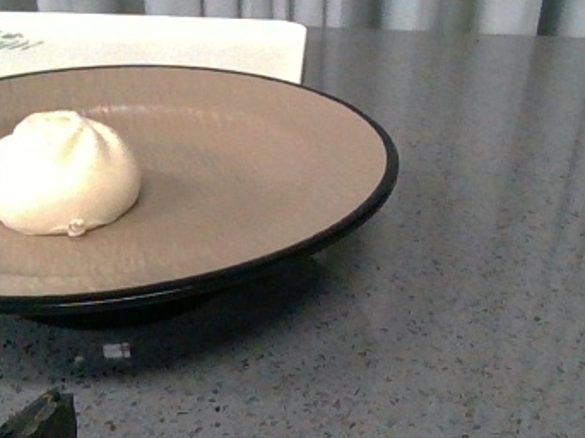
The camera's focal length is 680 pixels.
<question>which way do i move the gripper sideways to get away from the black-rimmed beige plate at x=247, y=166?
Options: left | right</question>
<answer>right</answer>
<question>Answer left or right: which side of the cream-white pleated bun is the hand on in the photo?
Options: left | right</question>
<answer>right</answer>
